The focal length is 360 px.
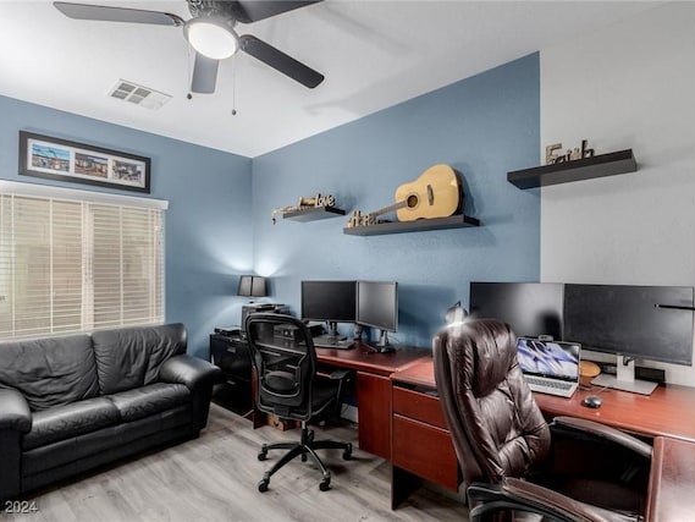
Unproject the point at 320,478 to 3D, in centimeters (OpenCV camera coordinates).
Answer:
(-17, 144, 237)

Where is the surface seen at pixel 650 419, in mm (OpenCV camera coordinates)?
(1208, 632, 1381)

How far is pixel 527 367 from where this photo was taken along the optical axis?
1864 millimetres

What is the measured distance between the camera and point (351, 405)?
10.6ft

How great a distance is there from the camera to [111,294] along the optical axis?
3.49m

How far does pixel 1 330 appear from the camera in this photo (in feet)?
9.62

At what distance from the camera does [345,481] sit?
2330 millimetres

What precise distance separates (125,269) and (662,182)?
4245 mm

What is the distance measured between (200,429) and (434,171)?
2.82 metres

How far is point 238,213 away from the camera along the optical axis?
438cm

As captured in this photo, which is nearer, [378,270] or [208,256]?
[378,270]

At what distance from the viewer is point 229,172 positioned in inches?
170

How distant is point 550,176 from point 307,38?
1657 millimetres

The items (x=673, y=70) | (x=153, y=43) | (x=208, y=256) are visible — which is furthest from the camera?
(x=208, y=256)

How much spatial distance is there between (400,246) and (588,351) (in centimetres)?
151

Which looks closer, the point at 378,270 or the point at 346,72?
the point at 346,72

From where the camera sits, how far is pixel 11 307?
2.97 m

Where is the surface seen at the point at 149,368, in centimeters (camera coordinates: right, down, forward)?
(-174, 95, 321)

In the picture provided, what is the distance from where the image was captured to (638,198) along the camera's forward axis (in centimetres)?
190

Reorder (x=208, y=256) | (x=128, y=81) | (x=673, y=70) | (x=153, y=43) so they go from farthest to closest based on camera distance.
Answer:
1. (x=208, y=256)
2. (x=128, y=81)
3. (x=153, y=43)
4. (x=673, y=70)

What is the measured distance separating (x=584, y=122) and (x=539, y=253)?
32.1 inches

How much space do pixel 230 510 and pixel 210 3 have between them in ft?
8.53
